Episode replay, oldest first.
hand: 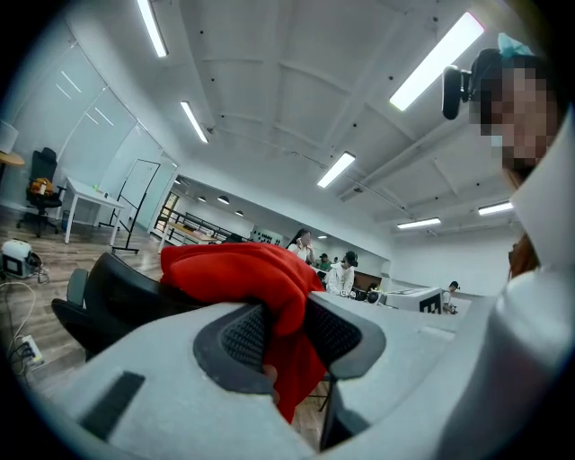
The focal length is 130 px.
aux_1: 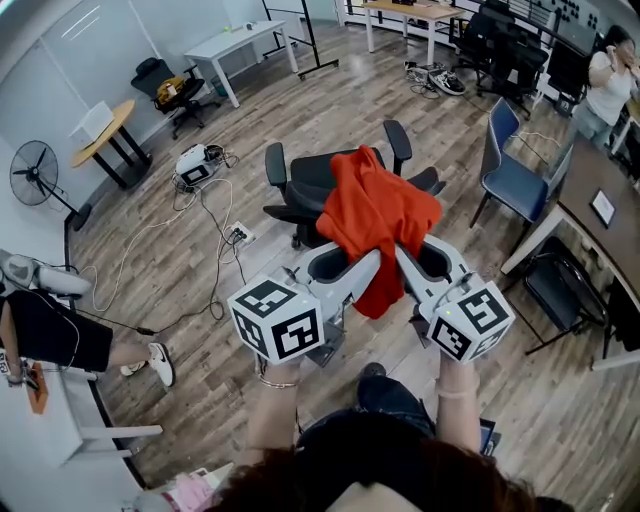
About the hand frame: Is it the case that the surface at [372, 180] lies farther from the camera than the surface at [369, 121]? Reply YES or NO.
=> YES.
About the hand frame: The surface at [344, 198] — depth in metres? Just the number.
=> 4.22
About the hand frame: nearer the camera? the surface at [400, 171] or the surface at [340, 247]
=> surface at [400, 171]
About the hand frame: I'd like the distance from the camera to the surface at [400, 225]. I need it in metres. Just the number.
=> 3.16
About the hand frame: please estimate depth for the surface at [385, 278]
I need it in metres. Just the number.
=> 4.55
